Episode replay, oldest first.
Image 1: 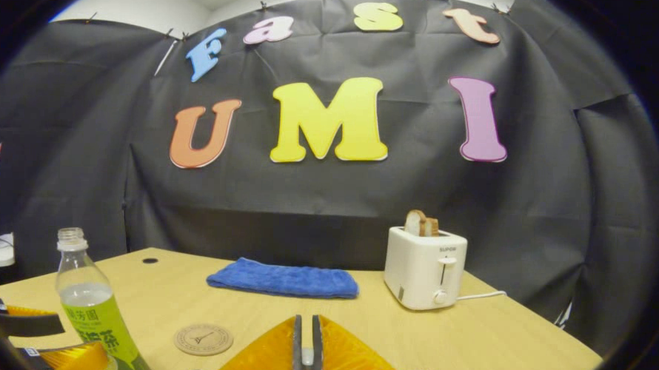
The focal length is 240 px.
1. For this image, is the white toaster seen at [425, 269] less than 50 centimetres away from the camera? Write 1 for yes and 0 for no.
1
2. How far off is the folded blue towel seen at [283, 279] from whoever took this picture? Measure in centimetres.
approx. 54.6 centimetres
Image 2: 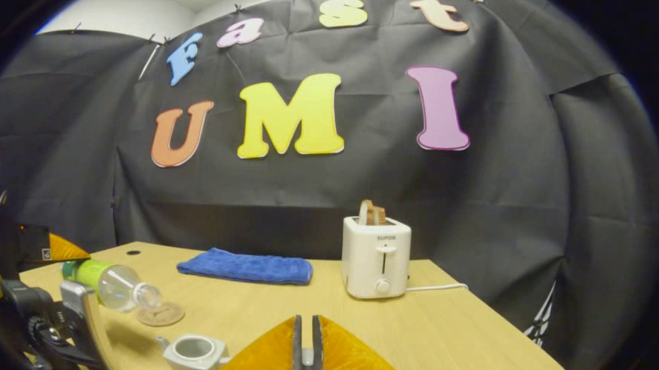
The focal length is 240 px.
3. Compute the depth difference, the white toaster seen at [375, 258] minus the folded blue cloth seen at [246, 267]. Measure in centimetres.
approx. -13.3 centimetres
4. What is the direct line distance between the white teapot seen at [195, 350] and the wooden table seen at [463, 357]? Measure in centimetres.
approx. 36.7 centimetres
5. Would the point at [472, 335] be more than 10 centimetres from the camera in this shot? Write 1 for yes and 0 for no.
1
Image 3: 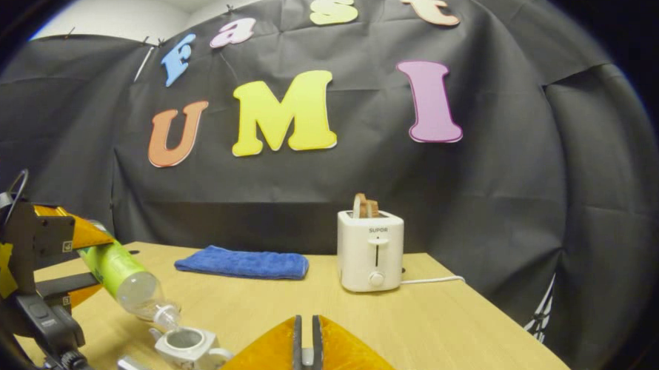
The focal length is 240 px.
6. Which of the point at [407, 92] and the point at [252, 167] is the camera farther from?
the point at [252, 167]
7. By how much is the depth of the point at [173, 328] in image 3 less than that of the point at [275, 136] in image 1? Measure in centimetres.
61.6 centimetres
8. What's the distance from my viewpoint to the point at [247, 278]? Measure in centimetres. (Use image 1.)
approx. 53.4 centimetres
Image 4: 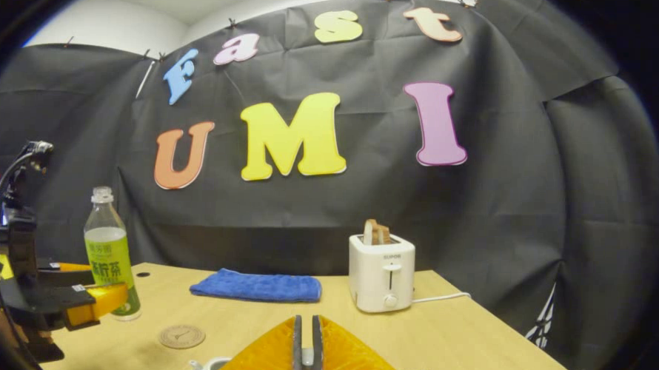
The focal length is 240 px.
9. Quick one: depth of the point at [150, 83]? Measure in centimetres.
approx. 106.2 centimetres
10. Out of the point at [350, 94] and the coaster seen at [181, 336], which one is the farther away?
the point at [350, 94]
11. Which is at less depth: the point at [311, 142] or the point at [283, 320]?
the point at [283, 320]
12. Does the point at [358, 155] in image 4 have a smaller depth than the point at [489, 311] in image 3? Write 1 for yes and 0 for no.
0
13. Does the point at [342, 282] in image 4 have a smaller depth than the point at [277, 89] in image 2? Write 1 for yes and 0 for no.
1
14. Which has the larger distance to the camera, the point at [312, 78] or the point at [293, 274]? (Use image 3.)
the point at [312, 78]
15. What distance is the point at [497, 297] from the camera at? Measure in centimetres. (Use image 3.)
approx. 57.2 centimetres
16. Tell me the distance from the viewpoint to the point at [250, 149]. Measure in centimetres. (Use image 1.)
approx. 80.1 centimetres
